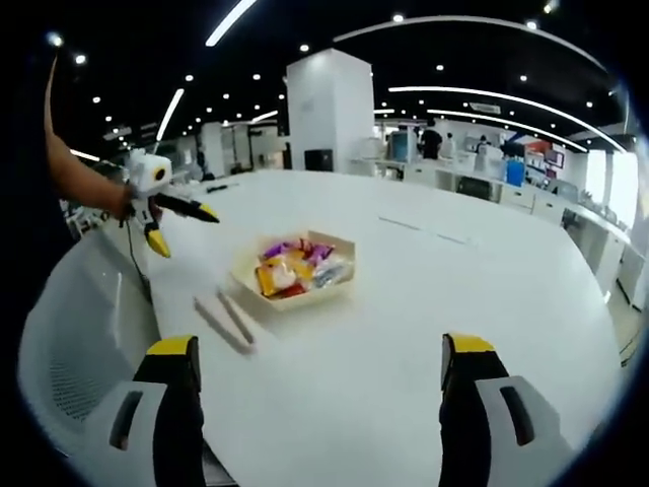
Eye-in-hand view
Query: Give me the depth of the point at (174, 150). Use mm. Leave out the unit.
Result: 4695
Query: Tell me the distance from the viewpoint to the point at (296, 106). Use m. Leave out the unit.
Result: 3.04
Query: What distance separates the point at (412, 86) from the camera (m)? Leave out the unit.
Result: 3.66
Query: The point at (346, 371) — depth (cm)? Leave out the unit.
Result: 20
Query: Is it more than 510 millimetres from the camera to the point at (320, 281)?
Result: no
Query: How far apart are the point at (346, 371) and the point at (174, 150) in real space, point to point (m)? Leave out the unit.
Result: 6.80
